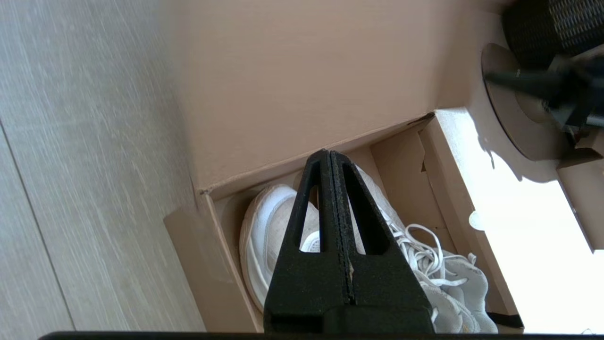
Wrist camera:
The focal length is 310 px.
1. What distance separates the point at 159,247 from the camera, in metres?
0.275 m
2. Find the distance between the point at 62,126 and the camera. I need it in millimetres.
248 mm
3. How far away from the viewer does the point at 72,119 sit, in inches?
10.0 in
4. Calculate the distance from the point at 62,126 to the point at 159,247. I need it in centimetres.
12.8 cm
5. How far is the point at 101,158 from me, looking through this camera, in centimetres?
25.9 cm
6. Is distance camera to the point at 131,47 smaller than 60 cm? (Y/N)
Y
